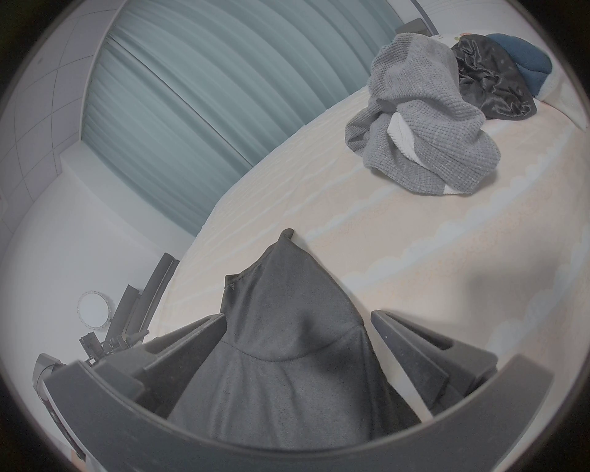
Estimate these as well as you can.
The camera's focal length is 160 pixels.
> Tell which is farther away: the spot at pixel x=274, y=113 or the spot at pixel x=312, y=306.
The spot at pixel x=274, y=113.
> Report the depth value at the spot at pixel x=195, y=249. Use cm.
74.8 centimetres.
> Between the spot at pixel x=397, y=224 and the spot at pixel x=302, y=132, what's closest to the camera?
The spot at pixel x=397, y=224.
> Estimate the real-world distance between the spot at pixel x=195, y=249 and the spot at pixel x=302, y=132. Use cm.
80.1 centimetres.
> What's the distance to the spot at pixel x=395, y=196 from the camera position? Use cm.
13.8 centimetres.
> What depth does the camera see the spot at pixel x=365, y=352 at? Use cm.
7.3 centimetres.
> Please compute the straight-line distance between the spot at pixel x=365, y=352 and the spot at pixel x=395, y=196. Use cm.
13.6 centimetres.
